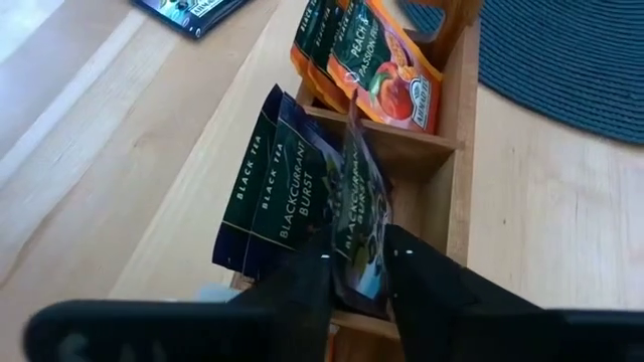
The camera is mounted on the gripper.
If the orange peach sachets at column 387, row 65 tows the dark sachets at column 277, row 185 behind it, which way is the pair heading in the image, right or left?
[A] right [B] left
[A] right
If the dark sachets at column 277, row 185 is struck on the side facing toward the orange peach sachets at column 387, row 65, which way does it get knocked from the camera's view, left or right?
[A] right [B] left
[B] left
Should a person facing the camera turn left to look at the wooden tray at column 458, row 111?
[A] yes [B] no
[A] yes
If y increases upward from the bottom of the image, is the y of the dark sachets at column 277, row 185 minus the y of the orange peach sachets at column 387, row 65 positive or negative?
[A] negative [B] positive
[A] negative
